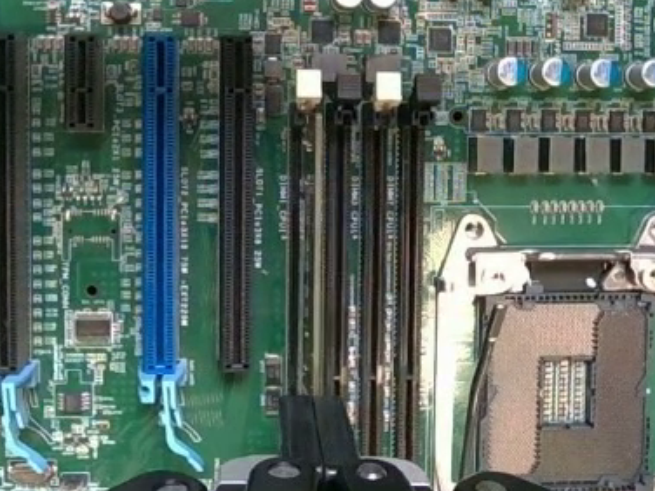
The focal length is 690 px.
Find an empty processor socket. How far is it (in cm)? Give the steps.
Pixel: (568, 387)
Edges: (485, 390), (645, 393)
Span in the image = √((645 − 485)² + (393 − 390)²) = 160 px
True span ≈ 4.9 cm
Depth = focal length × true span ÷ span in the image = 690 × 4.9 ÷ 160 = 21.1 cm
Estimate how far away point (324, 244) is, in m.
0.194
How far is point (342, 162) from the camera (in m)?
0.193
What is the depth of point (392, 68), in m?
0.189
